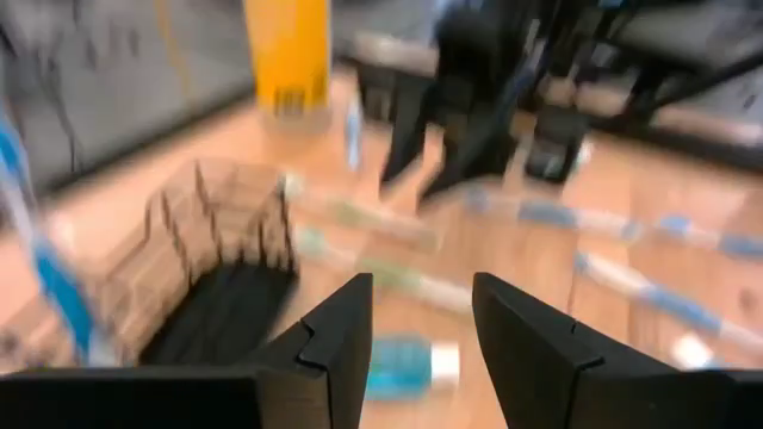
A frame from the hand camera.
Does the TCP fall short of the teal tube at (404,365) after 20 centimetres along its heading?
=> no
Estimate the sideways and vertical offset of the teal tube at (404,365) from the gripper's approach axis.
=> right: 0.3 centimetres and down: 12.6 centimetres
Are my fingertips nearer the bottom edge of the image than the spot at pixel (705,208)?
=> yes
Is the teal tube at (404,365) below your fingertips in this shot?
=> yes
